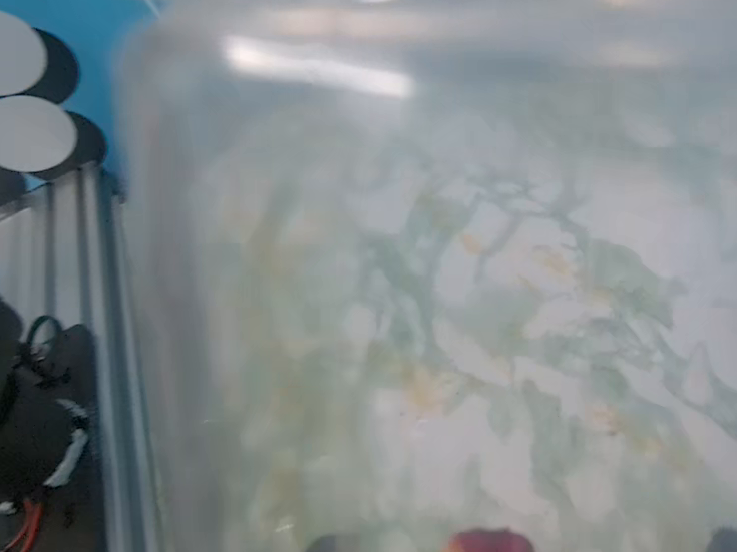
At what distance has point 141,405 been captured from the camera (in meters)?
0.522

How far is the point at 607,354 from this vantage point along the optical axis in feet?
1.032

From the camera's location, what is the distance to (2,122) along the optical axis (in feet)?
2.258

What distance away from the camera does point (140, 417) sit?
515mm

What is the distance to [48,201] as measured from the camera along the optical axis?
70.2cm

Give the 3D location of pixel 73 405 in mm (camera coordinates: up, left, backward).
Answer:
(-78, 194, -523)

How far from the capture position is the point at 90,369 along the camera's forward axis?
55.2cm

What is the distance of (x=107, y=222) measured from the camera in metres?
0.654

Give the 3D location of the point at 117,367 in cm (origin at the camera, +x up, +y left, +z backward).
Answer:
(-5.8, 17.5, -54.8)

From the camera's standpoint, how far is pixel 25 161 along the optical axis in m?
0.718

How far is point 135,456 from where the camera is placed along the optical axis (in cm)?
49.5

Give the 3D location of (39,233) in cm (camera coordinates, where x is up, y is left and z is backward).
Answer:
(4.1, 28.6, -67.5)
